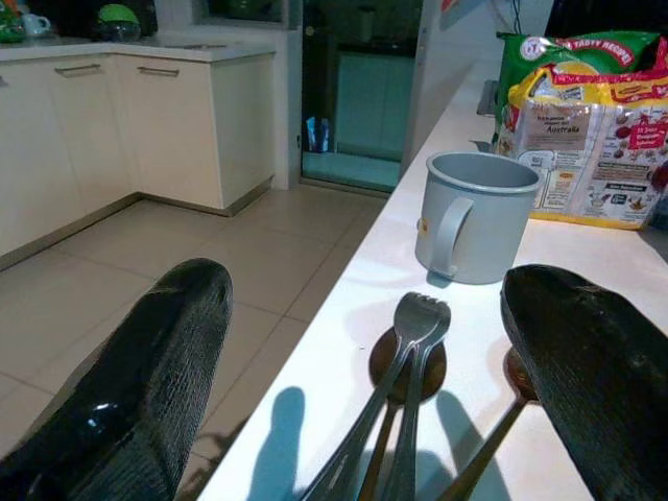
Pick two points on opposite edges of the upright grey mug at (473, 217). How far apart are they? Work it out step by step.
Real span ~ 7.4 cm
Endpoints: (421, 209), (525, 225)
Apparent span = sqrt((525 - 421)**2 + (225 - 209)**2) = 105 px
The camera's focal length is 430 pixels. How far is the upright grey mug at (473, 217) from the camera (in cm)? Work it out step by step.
Distance from the camera = focal length * real span / apparent span = 430 * 7.4 / 105 = 30.3 cm
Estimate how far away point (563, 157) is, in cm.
39.0
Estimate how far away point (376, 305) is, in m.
0.292
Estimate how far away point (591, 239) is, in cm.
38.9
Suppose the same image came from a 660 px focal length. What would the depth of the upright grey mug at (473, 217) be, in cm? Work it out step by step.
Distance from the camera = focal length * real span / apparent span = 660 * 7.4 / 105 = 46.5 cm
